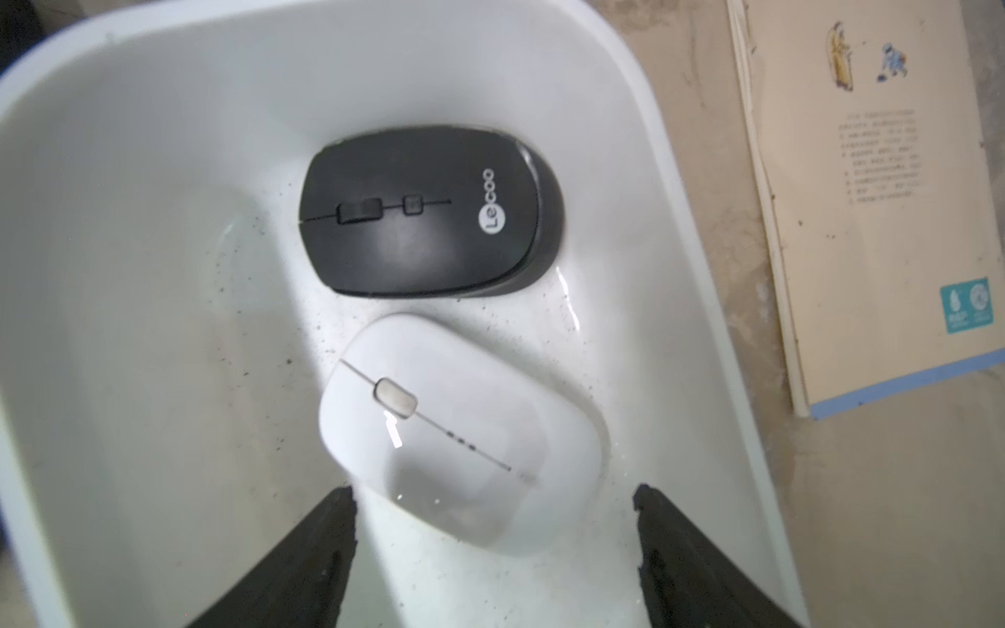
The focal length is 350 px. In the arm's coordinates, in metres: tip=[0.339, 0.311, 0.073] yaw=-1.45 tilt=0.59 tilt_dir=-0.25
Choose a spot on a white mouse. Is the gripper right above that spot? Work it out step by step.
White mouse: at (479, 450)
Where the gripper would land: (478, 471)
Gap right in the picture ≈ 0.001 m
Gap up in the picture ≈ 0.006 m
Picture right, in the arm's axes = (cos(yaw), sin(yaw)) = (cos(-1.45), sin(-1.45)) = (0.121, -0.993)
Picture up, in the arm's axes = (-sin(yaw), cos(yaw)) = (0.993, 0.121)
Move = gap right × picture right + gap up × picture up = 0.001 × (0.121, -0.993) + 0.006 × (0.993, 0.121) = (0.006, 0.000) m
New position = tip + move = (0.339, 0.311) + (0.006, 0.000) = (0.345, 0.311) m
Distance to move = √(0.006² + 0.000²) = 0.006 m
Lined up (within 0.02 m)? 0.006 < 0.02, so yes
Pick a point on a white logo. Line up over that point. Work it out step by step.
White logo: at (490, 216)
Where the gripper would land: (478, 471)
Gap right in the picture ≈ 0.002 m
Gap up in the picture ≈ 0.083 m
Picture right, in the arm's axes = (cos(yaw), sin(yaw)) = (cos(-1.45), sin(-1.45)) = (0.121, -0.993)
Picture up, in the arm's axes = (-sin(yaw), cos(yaw)) = (0.993, 0.121)
Move = gap right × picture right + gap up × picture up = 0.002 × (0.121, -0.993) + 0.083 × (0.993, 0.121) = (0.083, 0.008) m
New position = tip + move = (0.339, 0.311) + (0.083, 0.008) = (0.422, 0.319) m
Distance to move = √(0.083² + 0.008²) = 0.083 m
Already lined up (within 0.02 m)? 0.083 ≥ 0.02, so no
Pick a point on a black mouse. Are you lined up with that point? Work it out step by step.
Black mouse: at (434, 214)
Where the gripper would land: (478, 471)
Gap right in the picture ≈ -0.017 m
Gap up in the picture ≈ 0.084 m
Picture right, in the arm's axes = (cos(yaw), sin(yaw)) = (cos(-1.45), sin(-1.45)) = (0.121, -0.993)
Picture up, in the arm's axes = (-sin(yaw), cos(yaw)) = (0.993, 0.121)
Move = gap right × picture right + gap up × picture up = -0.017 × (0.121, -0.993) + 0.084 × (0.993, 0.121) = (0.081, 0.027) m
New position = tip + move = (0.339, 0.311) + (0.081, 0.027) = (0.420, 0.338) m
Distance to move = √(0.081² + 0.027²) = 0.085 m
Lined up (within 0.02 m)? 0.085 ≥ 0.02, so no
